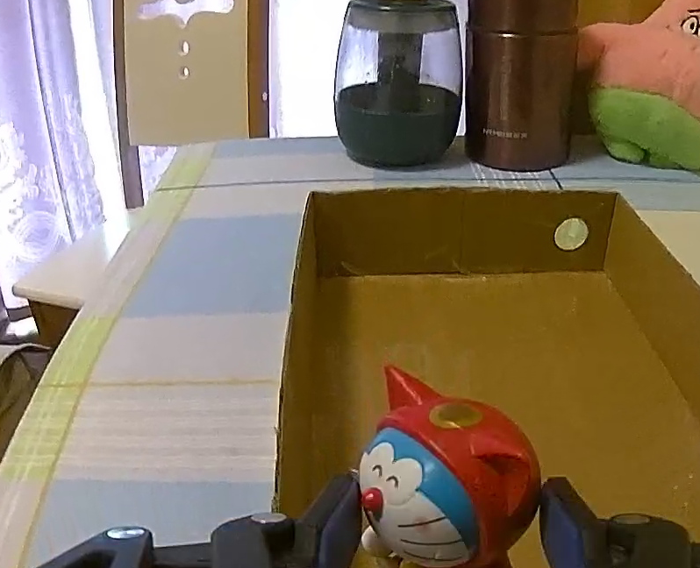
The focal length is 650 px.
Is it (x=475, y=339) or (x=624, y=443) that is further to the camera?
(x=475, y=339)

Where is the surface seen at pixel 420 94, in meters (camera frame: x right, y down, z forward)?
(0.063, -0.182, 0.608)

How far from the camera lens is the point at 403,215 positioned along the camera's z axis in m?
0.427

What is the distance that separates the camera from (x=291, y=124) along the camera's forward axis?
1505 mm

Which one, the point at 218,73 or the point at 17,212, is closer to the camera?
the point at 218,73

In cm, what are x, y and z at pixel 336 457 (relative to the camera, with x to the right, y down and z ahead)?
(-0.8, 8.1, 30.4)

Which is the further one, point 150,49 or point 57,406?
point 150,49

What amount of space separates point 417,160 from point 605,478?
0.405m

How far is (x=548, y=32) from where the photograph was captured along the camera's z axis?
22.13 inches

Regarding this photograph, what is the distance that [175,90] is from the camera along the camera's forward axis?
4.183ft

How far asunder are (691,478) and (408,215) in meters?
0.241

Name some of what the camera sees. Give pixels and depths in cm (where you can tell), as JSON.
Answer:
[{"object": "open cardboard box", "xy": [682, 309], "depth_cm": 32.8}, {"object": "pink star plush", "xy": [682, 73], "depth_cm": 54.5}, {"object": "brown flask", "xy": [522, 68], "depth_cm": 57.6}, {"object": "dark glass jar", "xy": [397, 77]}]

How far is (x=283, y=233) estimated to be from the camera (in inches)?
20.33

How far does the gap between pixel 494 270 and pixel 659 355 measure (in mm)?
131

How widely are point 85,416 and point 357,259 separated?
0.665ft

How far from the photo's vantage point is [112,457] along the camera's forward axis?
1.029 feet

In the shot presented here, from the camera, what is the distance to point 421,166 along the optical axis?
63.3 cm

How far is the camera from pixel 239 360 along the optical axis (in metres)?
0.378
